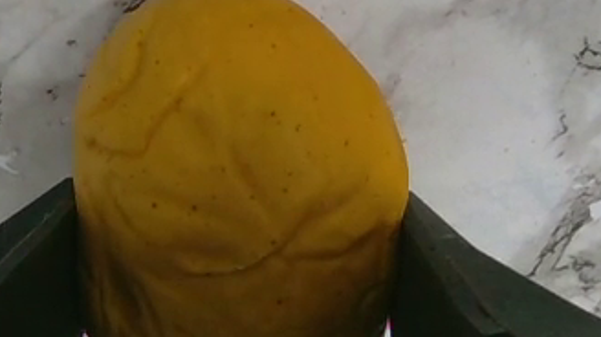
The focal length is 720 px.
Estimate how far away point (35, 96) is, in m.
0.151
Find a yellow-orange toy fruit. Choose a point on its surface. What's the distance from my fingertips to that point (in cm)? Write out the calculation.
Where the fingertips would meet: pixel (236, 209), depth ≈ 14.9 cm
Yellow-orange toy fruit: pixel (235, 202), depth ≈ 11.2 cm
Ahead = object depth - fingertip depth = 11.2 - 14.9 = -3.7 cm
Right of the fingertips ≈ 0.1 cm
Down from the fingertips ≈ -0.6 cm
Distance = √(ahead² + right² + down²) = √((-3.7)² + 0.1² + (-0.6)²) = 3.7 cm
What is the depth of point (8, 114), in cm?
15.1
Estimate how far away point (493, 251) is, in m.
0.206
